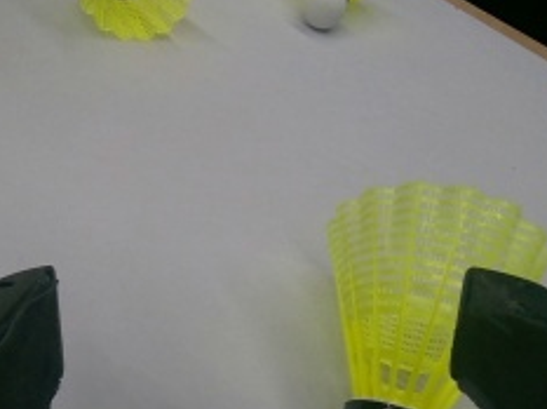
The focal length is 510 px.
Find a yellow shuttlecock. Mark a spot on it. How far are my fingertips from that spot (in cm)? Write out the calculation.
Where the fingertips would meet: pixel (253, 290), depth ≈ 11.2 cm
Yellow shuttlecock: pixel (134, 8), depth ≈ 26.6 cm
Forward = object depth − fingertip depth = 26.6 − 11.2 = 15.4 cm
Right of the fingertips ≈ -4.9 cm
Down from the fingertips ≈ -13.9 cm
Total distance = √(forward² + right² + down²) = √(15.4² + (-4.9)² + (-13.9)²) = 21.3 cm
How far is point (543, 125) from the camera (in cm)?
30.8
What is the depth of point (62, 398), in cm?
13.8
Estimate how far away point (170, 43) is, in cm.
27.7
